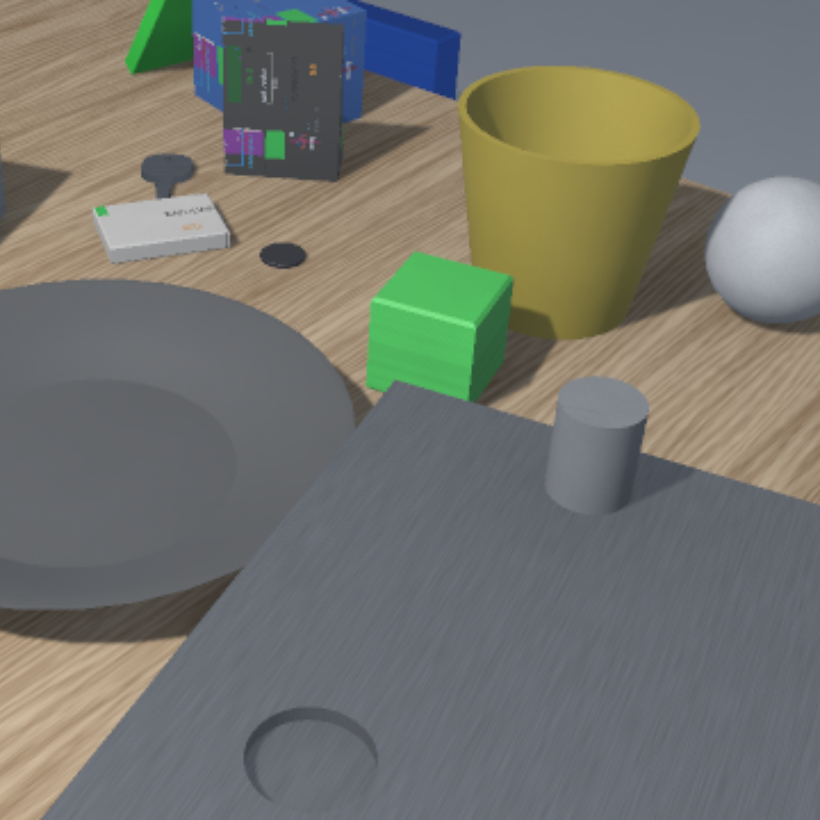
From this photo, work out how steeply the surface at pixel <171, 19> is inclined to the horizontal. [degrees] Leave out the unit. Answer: 55
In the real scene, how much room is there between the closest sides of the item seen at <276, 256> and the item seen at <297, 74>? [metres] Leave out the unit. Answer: 0.064
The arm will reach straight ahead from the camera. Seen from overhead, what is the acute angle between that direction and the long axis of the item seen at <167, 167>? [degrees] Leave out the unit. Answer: 4
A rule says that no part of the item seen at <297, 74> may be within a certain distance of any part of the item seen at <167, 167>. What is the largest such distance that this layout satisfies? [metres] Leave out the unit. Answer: 0.015
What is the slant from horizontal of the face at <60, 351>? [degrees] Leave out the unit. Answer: 26
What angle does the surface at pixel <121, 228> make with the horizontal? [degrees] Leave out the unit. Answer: 0
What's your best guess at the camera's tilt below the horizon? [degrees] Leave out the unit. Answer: 36
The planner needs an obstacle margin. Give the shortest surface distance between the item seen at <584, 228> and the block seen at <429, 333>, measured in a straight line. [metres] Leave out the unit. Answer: 0.017
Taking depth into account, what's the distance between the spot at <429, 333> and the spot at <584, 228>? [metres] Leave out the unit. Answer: 0.072
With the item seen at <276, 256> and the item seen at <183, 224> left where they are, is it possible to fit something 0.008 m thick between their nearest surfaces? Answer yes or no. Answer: Yes
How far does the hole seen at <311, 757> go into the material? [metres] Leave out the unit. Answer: 0.005
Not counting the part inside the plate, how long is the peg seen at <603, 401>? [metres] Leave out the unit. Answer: 0.030
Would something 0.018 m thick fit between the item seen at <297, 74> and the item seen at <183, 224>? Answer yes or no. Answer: Yes
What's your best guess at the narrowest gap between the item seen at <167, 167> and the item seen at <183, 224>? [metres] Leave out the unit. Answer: 0.009
